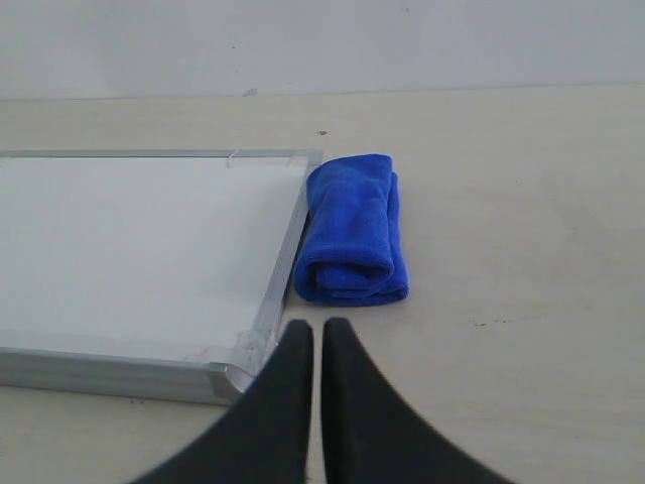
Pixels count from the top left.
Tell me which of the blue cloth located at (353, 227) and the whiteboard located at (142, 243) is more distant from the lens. whiteboard
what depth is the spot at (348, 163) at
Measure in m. 0.439
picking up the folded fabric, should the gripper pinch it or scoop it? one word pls Pinch
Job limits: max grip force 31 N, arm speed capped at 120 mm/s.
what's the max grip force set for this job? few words 31 N max
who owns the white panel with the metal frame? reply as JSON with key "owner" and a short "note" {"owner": null, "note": "can't tell from the photo"}
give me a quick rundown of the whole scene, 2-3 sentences A white panel with a silver frame lies on a light wood-look surface at the left, with a folded blue cloth right beside its right edge. The dark gripper fingers come in from the bottom of the view. The right side of the surface is mostly clear, and there's a pale wall behind.
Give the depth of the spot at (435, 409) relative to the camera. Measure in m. 0.285
